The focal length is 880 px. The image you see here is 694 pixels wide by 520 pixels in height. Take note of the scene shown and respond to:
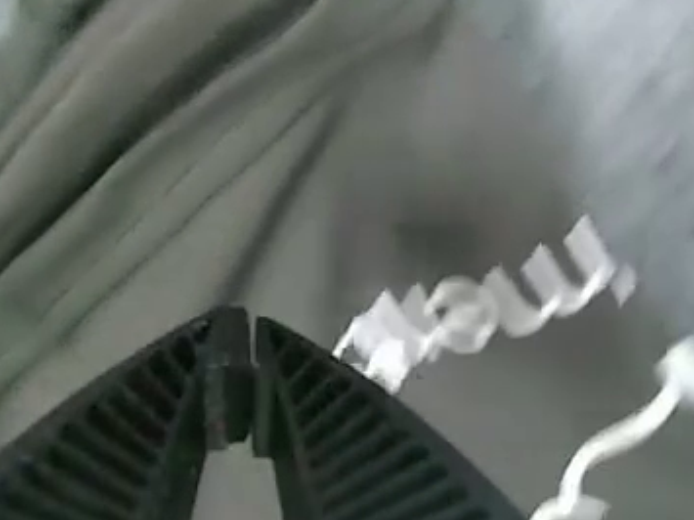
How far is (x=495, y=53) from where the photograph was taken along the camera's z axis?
0.161 metres

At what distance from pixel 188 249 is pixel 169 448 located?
66 mm

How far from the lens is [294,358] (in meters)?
0.122

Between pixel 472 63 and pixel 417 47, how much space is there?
1.1cm

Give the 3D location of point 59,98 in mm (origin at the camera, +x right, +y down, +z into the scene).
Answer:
(-51, -28, 152)

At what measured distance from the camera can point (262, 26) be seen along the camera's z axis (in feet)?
0.497

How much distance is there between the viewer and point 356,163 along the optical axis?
163mm

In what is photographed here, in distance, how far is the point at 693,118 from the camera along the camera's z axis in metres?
0.172

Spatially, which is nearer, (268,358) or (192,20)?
(268,358)

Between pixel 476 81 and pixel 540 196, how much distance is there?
0.025 meters

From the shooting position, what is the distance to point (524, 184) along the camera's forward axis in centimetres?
16.6

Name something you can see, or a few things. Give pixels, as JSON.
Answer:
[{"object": "green shirt", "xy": [118, 192]}]

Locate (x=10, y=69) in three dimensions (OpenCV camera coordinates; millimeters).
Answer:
(-61, -35, 156)

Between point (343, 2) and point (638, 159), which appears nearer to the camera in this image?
point (343, 2)

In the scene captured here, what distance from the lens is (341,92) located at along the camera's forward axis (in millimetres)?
158

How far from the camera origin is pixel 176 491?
105 millimetres

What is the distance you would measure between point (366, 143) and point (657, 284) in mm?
70

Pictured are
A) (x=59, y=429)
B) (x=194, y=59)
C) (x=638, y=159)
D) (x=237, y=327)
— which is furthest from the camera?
(x=638, y=159)
